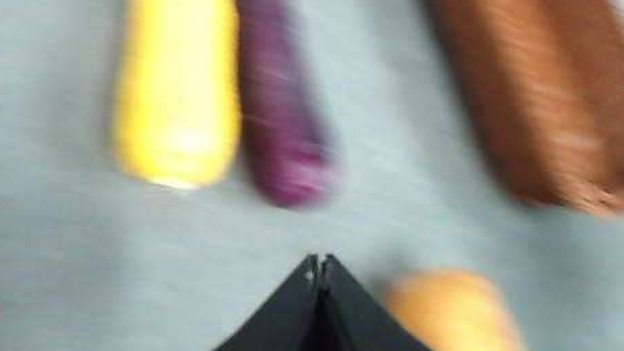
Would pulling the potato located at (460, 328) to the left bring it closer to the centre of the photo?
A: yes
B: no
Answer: A
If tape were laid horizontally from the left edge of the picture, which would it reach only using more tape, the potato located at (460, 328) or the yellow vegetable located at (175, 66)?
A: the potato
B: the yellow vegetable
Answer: A
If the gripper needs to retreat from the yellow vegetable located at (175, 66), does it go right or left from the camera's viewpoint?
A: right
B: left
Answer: A
